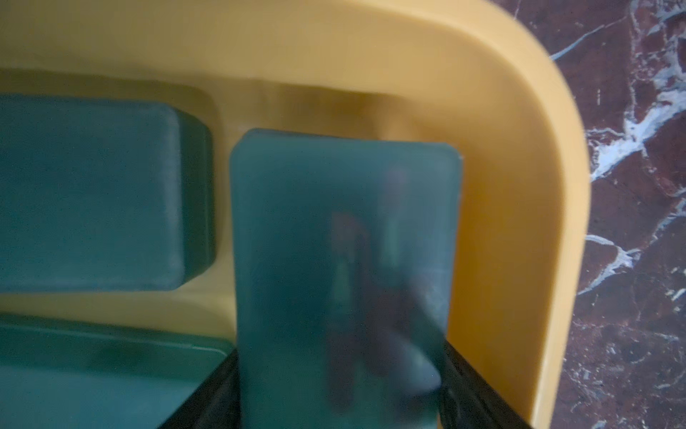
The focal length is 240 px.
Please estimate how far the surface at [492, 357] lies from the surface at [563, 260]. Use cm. ~4.0 cm
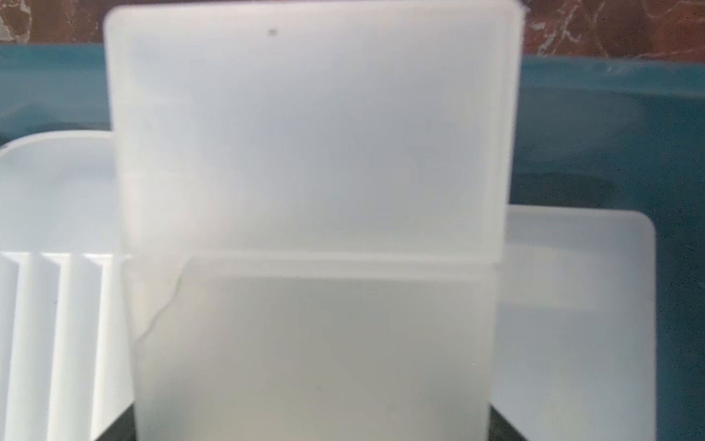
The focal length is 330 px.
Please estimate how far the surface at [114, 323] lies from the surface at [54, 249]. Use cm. ~2.9 cm
